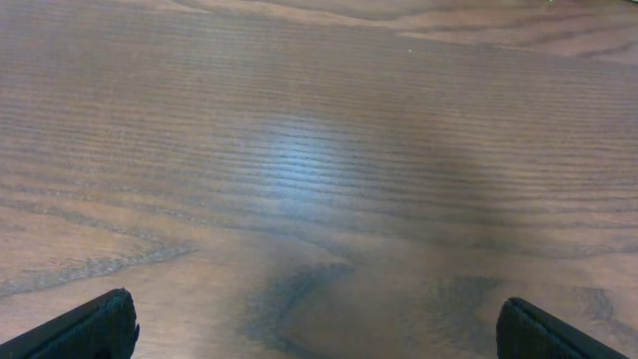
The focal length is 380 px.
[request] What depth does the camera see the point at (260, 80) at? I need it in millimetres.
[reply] ~247 mm.
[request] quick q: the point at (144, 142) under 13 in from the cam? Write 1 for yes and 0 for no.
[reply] 1
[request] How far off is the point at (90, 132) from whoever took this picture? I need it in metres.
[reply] ~0.216 m.
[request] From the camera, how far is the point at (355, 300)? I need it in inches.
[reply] ~7.1 in.
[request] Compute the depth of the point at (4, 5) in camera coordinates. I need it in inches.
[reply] ~10.3 in.
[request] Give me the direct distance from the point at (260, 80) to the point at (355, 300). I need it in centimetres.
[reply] ~15.1 cm.
